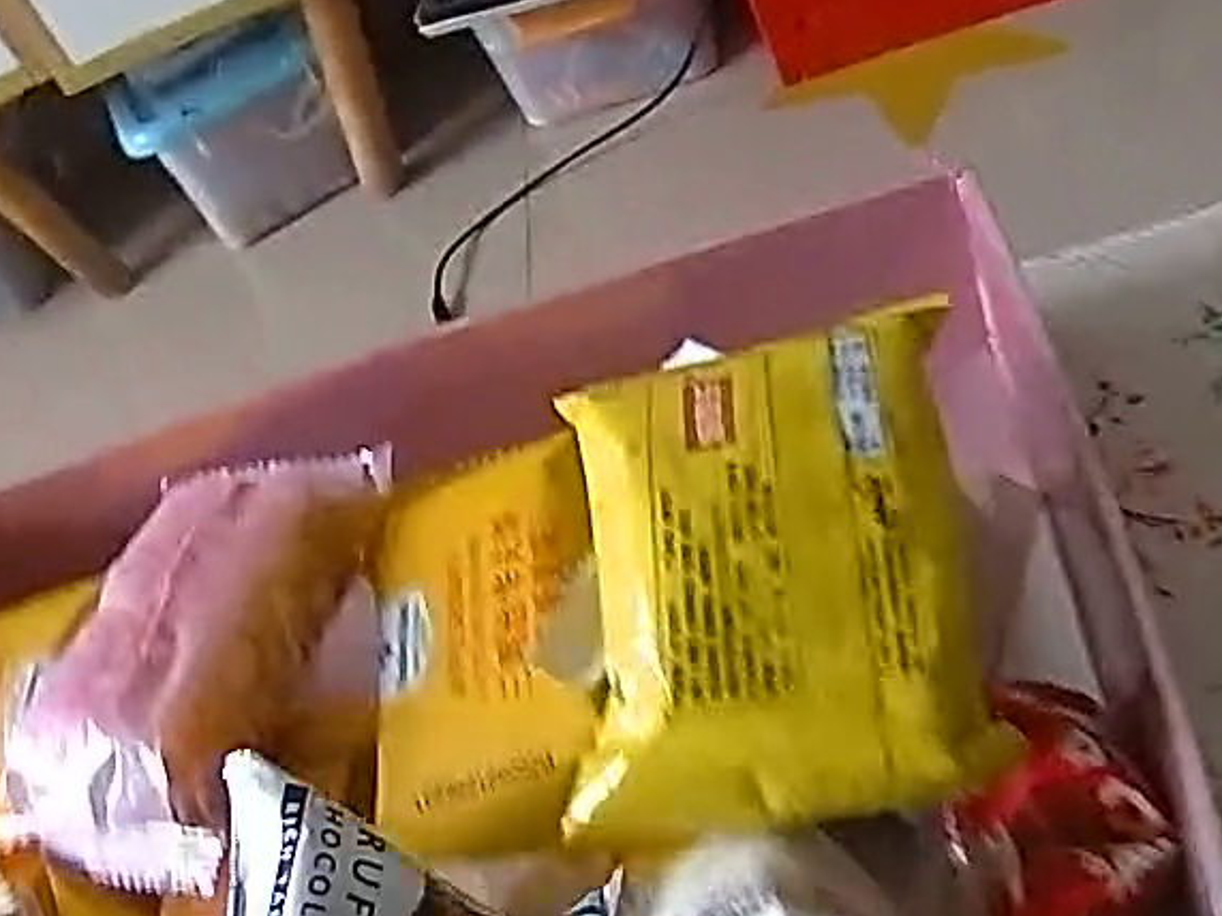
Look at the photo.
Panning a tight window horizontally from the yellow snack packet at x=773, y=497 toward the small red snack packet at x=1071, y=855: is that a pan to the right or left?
right
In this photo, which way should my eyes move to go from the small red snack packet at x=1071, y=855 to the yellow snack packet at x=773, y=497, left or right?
left
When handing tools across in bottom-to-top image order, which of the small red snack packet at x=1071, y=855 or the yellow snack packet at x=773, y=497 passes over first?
the small red snack packet
